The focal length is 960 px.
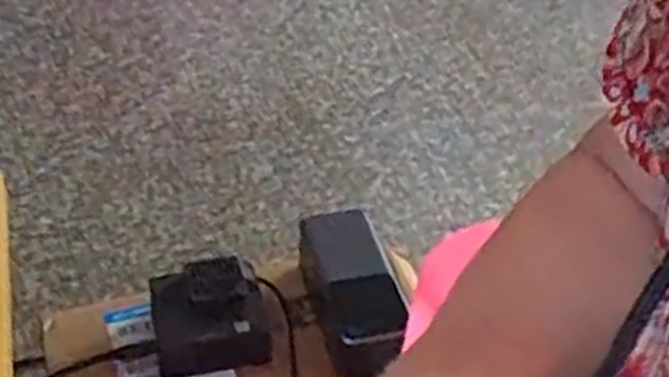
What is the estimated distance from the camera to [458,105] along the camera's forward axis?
1334 mm

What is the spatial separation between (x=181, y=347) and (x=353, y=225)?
161 mm

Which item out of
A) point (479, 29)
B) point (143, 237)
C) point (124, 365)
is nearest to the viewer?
point (124, 365)

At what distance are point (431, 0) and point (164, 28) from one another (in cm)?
43.0

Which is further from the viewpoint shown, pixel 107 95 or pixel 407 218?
pixel 107 95

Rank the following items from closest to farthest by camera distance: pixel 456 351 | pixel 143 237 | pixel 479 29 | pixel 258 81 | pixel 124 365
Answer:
pixel 456 351 → pixel 124 365 → pixel 143 237 → pixel 258 81 → pixel 479 29

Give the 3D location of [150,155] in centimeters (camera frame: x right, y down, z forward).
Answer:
(-24.1, -4.3, 125.8)

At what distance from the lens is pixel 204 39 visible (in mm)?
1448

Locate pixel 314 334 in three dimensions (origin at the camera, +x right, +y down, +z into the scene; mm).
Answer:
(-15, 105, 691)

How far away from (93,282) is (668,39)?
0.895 meters

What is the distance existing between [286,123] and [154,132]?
0.582 ft

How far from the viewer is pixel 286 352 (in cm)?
67.4

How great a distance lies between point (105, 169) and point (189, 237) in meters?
0.182

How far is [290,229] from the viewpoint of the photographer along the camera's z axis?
115.0 centimetres

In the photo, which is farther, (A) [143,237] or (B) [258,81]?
(B) [258,81]

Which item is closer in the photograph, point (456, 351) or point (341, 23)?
point (456, 351)

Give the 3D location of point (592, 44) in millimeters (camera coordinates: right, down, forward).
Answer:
(398, -222, 1455)

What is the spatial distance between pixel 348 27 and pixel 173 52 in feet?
0.867

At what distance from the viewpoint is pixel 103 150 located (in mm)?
1265

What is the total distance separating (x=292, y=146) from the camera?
1260 millimetres

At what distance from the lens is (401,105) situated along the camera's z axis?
1.337 meters

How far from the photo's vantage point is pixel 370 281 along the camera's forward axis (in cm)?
68.7

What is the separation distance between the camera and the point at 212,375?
0.665 meters
